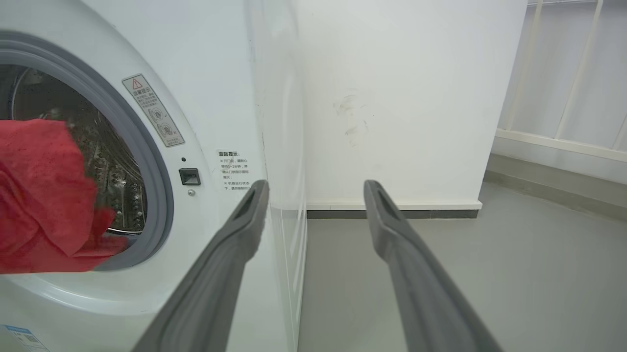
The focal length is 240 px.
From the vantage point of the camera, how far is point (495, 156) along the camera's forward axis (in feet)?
4.466

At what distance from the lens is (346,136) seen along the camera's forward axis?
2.862 ft

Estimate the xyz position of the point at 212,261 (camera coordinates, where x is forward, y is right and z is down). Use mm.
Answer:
(71, -29, 26)

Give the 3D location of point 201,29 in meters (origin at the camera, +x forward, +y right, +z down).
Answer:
(0.210, -0.098, -0.127)

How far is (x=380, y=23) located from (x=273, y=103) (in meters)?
0.610

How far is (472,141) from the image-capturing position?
84.5 centimetres

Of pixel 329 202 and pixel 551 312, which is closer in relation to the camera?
pixel 551 312

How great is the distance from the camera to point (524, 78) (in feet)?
3.765

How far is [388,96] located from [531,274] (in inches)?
27.75

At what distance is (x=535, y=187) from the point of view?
1084 millimetres

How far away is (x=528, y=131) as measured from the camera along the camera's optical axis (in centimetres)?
120.6

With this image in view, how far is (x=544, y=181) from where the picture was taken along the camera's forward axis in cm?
108.8

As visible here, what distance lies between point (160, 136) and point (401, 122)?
0.754 metres

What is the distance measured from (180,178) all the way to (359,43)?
0.684 metres

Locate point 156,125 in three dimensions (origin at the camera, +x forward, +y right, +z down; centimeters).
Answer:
(26.9, -17.6, -5.4)

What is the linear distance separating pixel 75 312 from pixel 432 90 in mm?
1039

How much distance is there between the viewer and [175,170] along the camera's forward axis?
29.3cm

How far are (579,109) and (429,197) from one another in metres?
0.843

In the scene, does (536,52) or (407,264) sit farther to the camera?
(536,52)

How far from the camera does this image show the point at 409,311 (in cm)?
6.6

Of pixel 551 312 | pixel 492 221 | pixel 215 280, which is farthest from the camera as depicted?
pixel 492 221

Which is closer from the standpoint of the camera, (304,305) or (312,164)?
(304,305)

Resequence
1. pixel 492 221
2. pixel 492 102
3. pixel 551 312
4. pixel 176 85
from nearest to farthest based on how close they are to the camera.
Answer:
pixel 176 85, pixel 551 312, pixel 492 102, pixel 492 221
